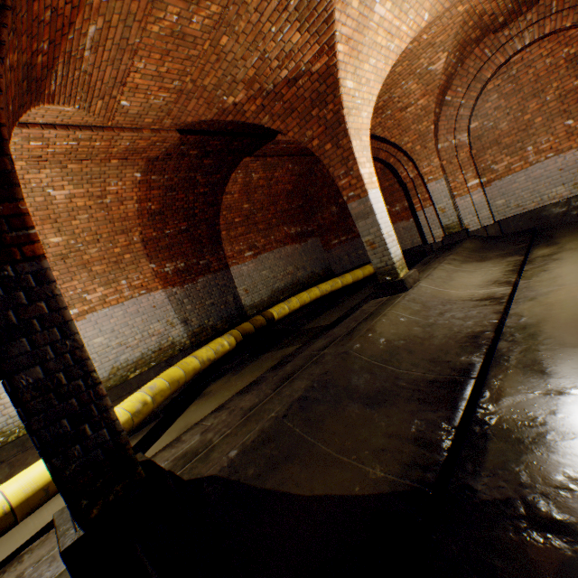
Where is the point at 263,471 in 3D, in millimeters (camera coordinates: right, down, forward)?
(-193, 1368, 2162)

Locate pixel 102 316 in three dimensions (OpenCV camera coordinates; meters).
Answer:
(-4.08, 0.60, 6.33)

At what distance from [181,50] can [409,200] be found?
812 centimetres

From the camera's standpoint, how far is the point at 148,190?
6.59 m

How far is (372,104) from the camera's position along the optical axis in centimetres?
515

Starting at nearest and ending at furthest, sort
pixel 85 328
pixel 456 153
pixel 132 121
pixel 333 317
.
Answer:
1. pixel 132 121
2. pixel 85 328
3. pixel 333 317
4. pixel 456 153

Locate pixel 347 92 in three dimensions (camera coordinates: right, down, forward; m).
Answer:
(0.91, -3.06, 4.51)

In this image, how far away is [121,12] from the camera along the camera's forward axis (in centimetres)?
299

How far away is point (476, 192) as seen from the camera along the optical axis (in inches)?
316

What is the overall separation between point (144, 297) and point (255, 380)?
152 inches

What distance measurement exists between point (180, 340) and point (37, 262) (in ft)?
19.0

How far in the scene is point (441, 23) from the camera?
556 centimetres

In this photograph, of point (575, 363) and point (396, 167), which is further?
point (396, 167)

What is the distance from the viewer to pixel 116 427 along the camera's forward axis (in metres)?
1.98

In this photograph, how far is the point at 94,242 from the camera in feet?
20.5

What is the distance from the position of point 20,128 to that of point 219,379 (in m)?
5.16

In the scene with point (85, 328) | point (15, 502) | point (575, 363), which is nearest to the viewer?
point (575, 363)

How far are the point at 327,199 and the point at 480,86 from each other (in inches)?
214

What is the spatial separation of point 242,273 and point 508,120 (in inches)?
321

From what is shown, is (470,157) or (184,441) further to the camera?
(470,157)

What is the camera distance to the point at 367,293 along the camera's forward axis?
8734 mm

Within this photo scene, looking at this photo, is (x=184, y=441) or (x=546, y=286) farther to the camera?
(x=546, y=286)

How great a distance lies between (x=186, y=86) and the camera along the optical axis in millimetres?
4469
